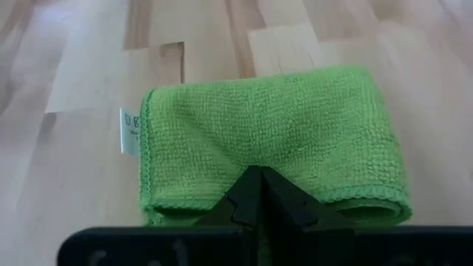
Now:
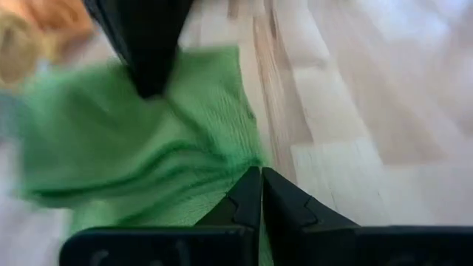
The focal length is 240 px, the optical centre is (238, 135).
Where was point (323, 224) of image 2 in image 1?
on the gripper
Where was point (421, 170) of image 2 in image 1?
[346, 45]
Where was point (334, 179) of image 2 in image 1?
[281, 54]
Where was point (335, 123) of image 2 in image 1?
[285, 13]
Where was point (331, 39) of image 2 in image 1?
out of view
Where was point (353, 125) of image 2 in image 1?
[300, 14]
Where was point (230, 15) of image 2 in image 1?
out of view
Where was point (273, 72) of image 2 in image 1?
out of view
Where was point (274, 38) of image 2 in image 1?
out of view
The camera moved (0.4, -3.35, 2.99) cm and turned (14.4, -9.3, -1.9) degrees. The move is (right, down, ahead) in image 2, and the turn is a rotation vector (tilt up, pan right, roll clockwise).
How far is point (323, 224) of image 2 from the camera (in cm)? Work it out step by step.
Same point in image 1: it moves with the camera, so can't triangulate
Depth by eye ≈ 5.8 cm
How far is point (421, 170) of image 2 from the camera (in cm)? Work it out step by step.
Same point in image 1: (346, 45)
Lens distortion: small
With the camera's turn undone = (346, 45) rotated by (-14.4, 9.3, 1.9) degrees = (391, 109)
Disparity in y = 109 - 170 = -61 px
Pixels from centre = 109 - 135 = -26 px
Depth = (focal length · move down - pixels from centre · move ahead) / disparity = (240 · (-3.35) - (-26) · 2.99) / (-61) = (-804 - (-77.74)) / (-61) = -726.26 / (-61) = 11.9 cm
